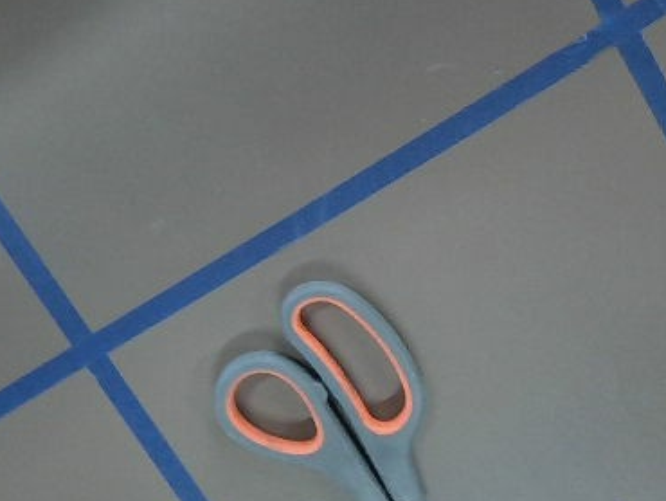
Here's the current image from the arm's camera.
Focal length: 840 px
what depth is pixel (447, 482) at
340 millimeters.
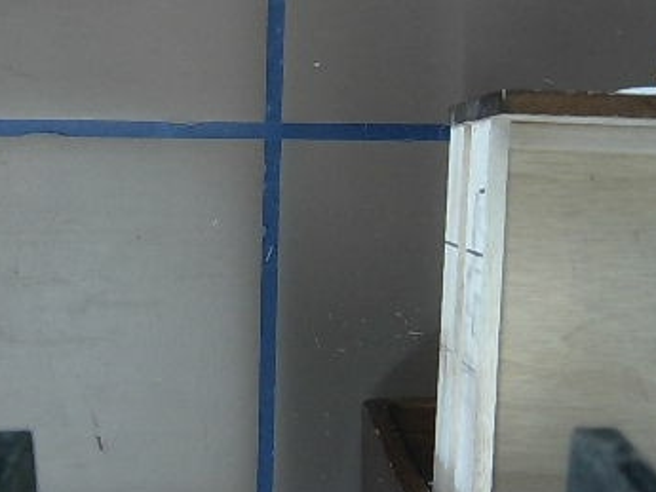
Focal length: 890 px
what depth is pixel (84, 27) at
491 millimeters.
